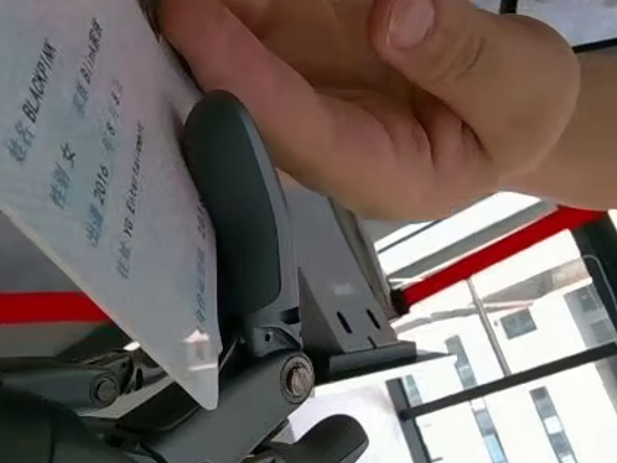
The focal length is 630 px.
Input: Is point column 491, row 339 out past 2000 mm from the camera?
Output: yep
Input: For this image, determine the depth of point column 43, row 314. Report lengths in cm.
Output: 91.7 cm
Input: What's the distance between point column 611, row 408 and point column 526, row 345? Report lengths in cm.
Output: 56.9 cm
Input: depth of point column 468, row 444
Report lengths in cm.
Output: 410.5 cm
